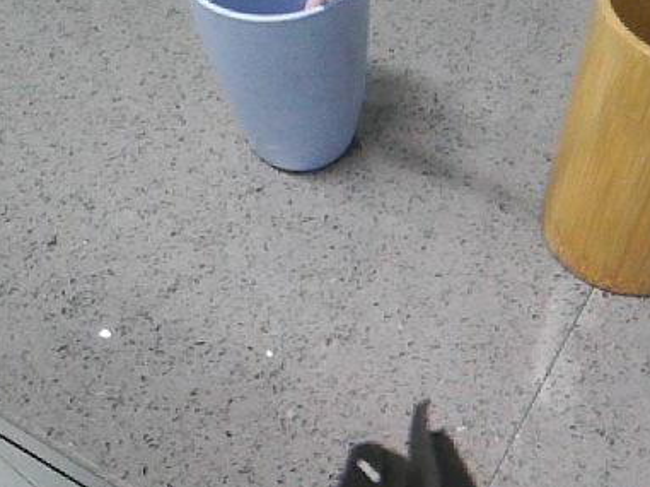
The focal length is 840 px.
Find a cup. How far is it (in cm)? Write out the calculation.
Location: (289, 64)
Endpoints: (202, 35), (367, 35)
Span in the image = 367 − 202 = 165 px
True span ≈ 6.9 cm
Distance = focal length × true span ÷ span in the image = 840 × 6.9 ÷ 165 = 35.1 cm
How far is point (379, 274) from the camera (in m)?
0.386
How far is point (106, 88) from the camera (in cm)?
45.5
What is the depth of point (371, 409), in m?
0.349
